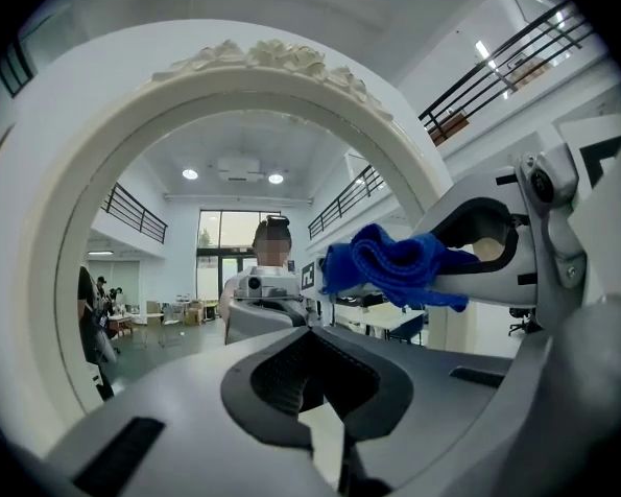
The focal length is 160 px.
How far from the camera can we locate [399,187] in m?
0.20

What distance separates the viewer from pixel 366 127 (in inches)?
7.02

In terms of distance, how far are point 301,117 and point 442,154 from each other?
2464mm

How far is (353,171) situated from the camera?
442.3cm

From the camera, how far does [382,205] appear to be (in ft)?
10.26

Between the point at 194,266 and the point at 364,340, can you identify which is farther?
the point at 194,266

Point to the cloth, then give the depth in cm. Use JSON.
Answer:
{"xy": [396, 267], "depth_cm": 9.2}

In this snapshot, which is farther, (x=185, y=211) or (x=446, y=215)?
(x=185, y=211)

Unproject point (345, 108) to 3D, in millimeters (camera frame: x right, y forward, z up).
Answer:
(48, 167, 188)

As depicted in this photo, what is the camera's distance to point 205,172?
15.192 ft

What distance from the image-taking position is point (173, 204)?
5.08 metres

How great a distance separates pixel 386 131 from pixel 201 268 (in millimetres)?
7064

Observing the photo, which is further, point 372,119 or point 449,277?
point 372,119

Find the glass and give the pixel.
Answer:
[270, 136]

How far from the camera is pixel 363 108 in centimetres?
16.1

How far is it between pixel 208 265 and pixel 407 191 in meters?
7.01

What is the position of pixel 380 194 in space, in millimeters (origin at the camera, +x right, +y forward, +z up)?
(1485, 3101, 1144)

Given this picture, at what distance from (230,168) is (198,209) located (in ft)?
7.70

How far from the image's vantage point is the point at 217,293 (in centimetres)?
566.4
